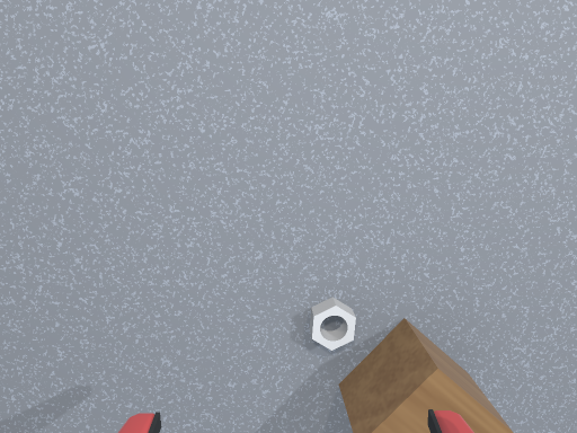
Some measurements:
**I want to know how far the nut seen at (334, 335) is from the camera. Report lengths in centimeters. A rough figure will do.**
25 cm.

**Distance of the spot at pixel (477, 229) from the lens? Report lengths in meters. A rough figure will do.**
0.24 m.

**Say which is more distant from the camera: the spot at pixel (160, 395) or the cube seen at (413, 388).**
The spot at pixel (160, 395).

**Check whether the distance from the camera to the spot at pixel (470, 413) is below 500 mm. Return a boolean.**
True

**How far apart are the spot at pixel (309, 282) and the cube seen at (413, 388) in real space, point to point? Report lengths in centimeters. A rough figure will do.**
6 cm.

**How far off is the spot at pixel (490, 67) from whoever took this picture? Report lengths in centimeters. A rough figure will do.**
23 cm.

